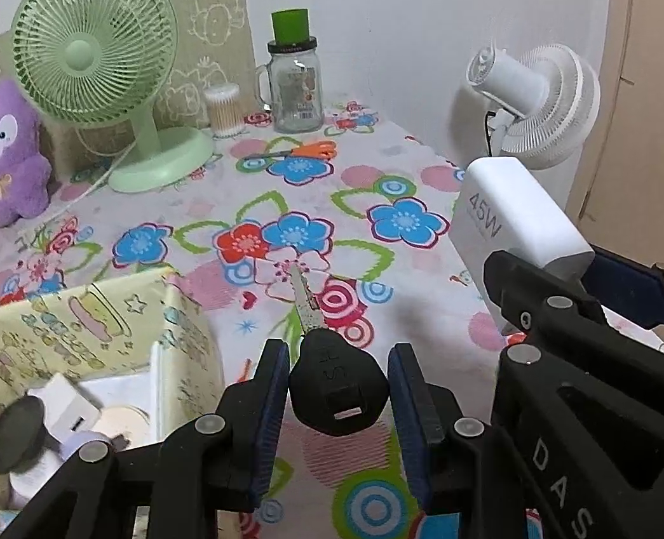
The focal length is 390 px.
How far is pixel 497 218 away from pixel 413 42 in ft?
2.352

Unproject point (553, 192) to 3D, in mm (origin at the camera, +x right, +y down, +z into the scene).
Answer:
(795, -267, 1219)

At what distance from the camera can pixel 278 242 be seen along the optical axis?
0.383 metres

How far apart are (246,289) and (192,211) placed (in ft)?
0.509

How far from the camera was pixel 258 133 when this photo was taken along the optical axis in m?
0.582

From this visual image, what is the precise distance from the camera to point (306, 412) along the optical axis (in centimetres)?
11.2

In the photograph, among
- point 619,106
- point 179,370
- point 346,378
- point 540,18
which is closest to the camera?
point 346,378

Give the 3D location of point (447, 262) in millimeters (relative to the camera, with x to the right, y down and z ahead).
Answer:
(106, -6, 348)

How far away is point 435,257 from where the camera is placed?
0.353m

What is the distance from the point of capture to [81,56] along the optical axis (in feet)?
0.998

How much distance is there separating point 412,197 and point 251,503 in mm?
396

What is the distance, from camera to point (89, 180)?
0.527m

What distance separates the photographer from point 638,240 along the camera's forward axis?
3.312 ft

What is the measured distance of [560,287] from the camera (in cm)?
9.5

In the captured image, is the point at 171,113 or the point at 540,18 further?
the point at 540,18

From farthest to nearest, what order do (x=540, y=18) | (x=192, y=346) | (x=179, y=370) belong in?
(x=540, y=18) > (x=192, y=346) > (x=179, y=370)

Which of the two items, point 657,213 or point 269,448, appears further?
point 657,213

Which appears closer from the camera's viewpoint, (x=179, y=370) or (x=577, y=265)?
(x=577, y=265)

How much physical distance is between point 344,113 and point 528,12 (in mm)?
604

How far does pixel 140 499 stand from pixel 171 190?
473 mm

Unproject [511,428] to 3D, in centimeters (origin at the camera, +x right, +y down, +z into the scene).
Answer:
(3.4, 3.1, 6.5)

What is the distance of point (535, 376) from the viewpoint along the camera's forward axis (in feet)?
0.212

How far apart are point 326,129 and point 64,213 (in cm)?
41.7
